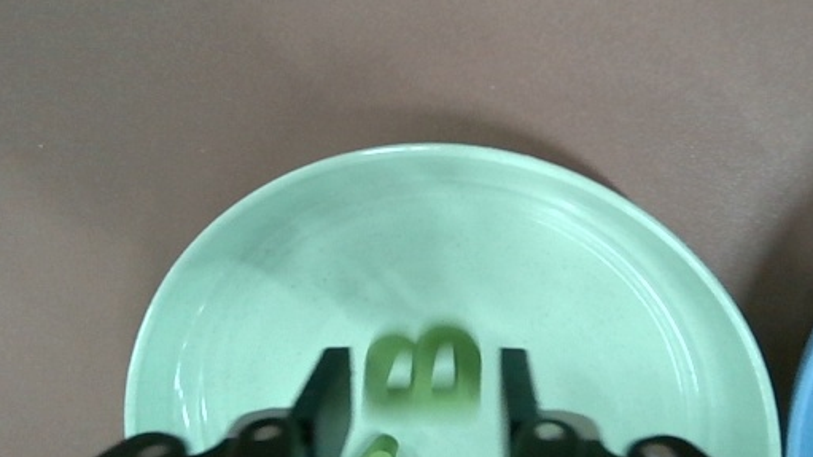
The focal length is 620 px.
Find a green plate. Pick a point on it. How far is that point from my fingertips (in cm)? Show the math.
Where the fingertips would meet: pixel (423, 405), depth ≈ 16.4 cm
Green plate: pixel (409, 238), depth ≈ 19.5 cm
Ahead = object depth - fingertip depth = 19.5 - 16.4 = 3.1 cm
Right of the fingertips ≈ -0.6 cm
Down from the fingertips ≈ -4.2 cm
Straight-line distance = √(ahead² + right² + down²) = √(3.1² + (-0.6)² + (-4.2)²) = 5.3 cm
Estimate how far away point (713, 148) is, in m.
0.186
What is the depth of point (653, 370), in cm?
19.6
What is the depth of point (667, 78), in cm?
18.3
